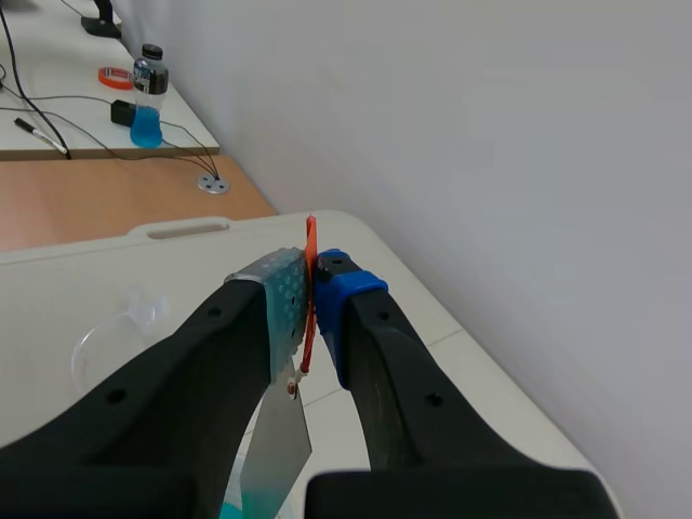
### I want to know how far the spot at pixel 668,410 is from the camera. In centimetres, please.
Approximately 48.9 cm.

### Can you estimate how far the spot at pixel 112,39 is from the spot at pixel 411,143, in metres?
Approximately 1.208 m.

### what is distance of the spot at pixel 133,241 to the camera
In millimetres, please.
Approximately 485 mm.

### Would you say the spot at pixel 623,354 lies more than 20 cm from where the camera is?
Yes.

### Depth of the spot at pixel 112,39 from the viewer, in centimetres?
Approximately 134.6 cm.

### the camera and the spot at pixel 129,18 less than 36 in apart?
No.

